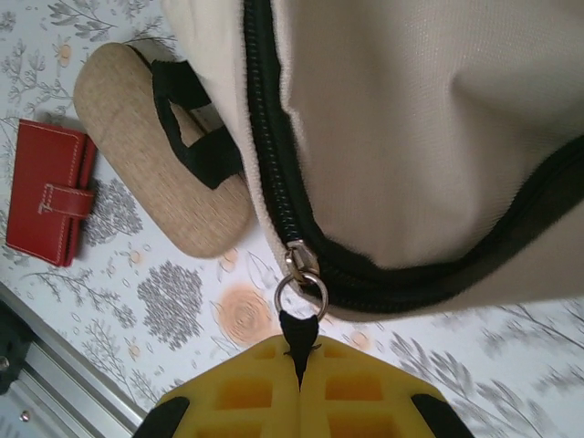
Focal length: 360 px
Prompt: Would the tan oblong case seen at (192, 214) be farther from the viewpoint than the red wallet seen at (45, 196)?
1. Yes 2. No
Response: 2

Prompt: Which one is less deep in the scene, pixel (281, 381) or pixel (422, 354)?
1. pixel (422, 354) 2. pixel (281, 381)
Response: 2

Prompt: Camera distance of pixel (251, 216)?
1. 21.0 cm 2. 10.2 cm
Response: 1

Prompt: Along the viewing direction, how far away is pixel (208, 317)?
1. 12.3 cm 2. 17.3 cm 3. 24.4 cm 4. 8.7 cm
Response: 3

Prompt: How far is pixel (78, 178) away from the red wallet seen at (45, 196)?
1. 1.7 cm 2. 3.1 cm
Response: 2

Prompt: How far apart are pixel (422, 354) and the tan oblong case seen at (192, 214) in real space, point to point?
1. 10.2 cm 2. 15.3 cm
Response: 2

